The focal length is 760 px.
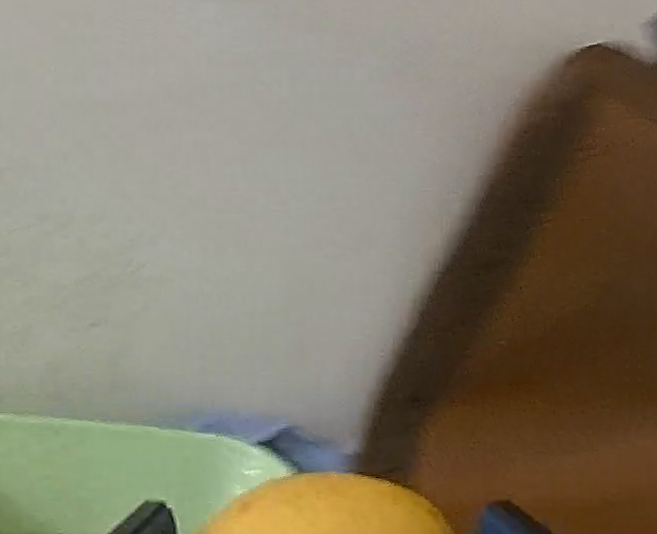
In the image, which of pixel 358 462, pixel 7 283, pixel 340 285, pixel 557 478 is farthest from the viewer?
pixel 557 478

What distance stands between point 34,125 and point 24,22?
40 mm

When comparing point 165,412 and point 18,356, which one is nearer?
point 18,356

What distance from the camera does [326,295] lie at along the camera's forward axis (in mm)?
352

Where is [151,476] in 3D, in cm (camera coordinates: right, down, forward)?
(-7.7, 9.0, 31.3)

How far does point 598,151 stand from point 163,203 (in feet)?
0.649

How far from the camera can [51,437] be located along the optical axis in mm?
294

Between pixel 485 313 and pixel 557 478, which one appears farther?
pixel 557 478

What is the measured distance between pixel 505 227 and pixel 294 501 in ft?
0.787

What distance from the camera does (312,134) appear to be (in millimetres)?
313

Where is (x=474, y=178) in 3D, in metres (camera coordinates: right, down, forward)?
(0.069, -0.043, 0.354)

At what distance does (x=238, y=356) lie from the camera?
34.8 cm

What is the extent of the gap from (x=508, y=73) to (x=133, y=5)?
0.171 m

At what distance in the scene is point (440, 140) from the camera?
338mm

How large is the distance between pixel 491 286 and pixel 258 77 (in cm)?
15.1

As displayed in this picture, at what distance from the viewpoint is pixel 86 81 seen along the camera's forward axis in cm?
26.7

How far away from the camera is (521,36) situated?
1.082ft

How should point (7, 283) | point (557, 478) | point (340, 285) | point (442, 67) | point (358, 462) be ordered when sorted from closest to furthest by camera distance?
point (7, 283), point (442, 67), point (340, 285), point (358, 462), point (557, 478)

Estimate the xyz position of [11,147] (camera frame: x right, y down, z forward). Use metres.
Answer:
(-0.119, -0.047, 0.266)

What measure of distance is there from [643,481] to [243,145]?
0.346 m

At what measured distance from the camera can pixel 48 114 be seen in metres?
0.266

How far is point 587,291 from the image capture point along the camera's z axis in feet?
1.256

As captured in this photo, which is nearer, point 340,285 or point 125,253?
point 125,253
